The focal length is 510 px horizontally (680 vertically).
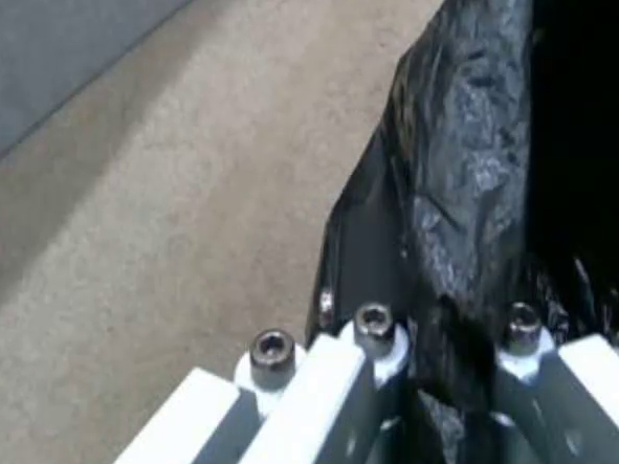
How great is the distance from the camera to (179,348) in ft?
1.392

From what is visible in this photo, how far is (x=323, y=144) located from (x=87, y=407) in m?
0.264

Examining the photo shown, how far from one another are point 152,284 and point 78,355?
68mm

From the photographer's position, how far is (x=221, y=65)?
56.4cm

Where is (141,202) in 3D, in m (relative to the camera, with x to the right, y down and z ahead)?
(-0.152, -0.021, 0.490)

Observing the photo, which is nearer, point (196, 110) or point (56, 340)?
point (56, 340)

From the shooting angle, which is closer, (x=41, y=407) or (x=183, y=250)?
(x=41, y=407)

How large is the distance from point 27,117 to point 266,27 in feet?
0.821

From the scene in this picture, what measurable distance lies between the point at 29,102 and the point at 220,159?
183mm

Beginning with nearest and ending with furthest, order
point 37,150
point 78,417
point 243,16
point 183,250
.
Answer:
point 78,417, point 183,250, point 37,150, point 243,16

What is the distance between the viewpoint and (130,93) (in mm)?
550

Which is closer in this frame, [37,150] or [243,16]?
[37,150]

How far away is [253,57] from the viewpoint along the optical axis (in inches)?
22.34

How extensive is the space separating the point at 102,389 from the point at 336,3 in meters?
0.398

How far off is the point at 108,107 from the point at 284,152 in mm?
188

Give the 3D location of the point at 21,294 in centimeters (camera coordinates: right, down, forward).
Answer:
(-23.7, 3.8, 45.4)

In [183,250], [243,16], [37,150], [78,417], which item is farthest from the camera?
[243,16]

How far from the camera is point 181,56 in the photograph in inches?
22.57

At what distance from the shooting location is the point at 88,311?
1.458 feet

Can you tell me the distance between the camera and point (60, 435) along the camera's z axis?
0.401 m

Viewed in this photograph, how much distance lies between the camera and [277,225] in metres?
0.470

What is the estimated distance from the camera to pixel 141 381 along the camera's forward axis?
0.414m

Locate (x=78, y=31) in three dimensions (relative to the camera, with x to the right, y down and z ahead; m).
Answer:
(-0.222, -0.146, 0.514)
